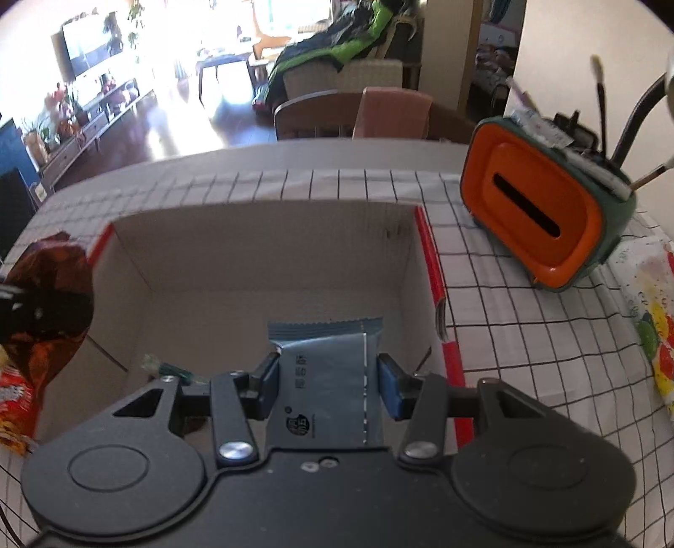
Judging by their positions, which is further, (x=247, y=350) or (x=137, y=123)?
(x=137, y=123)

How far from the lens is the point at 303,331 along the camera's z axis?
0.140m

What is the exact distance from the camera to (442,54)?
142.3cm

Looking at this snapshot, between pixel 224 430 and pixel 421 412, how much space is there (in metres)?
0.047

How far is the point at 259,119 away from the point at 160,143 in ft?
2.966

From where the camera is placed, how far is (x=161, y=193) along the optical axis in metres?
0.430

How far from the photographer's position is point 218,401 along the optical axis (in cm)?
7.5

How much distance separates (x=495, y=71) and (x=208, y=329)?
11.080ft

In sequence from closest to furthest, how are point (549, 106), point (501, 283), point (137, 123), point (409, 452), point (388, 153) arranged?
point (409, 452)
point (501, 283)
point (388, 153)
point (549, 106)
point (137, 123)

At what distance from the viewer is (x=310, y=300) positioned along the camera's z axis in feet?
0.990

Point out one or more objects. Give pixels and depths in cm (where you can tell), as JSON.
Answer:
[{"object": "Oreo bag", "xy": [67, 270]}, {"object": "red bag", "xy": [12, 404]}, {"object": "grey-blue snack packet", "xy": [326, 379], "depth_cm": 12.7}]

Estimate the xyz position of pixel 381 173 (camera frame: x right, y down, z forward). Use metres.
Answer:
(0.072, -0.169, 0.437)

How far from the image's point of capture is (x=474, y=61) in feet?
4.744

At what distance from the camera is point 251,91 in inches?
109.43

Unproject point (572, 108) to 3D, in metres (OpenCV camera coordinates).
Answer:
(0.623, -0.464, 0.529)

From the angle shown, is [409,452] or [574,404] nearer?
[409,452]

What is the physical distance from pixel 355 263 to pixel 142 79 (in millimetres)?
4248

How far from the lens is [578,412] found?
220 millimetres
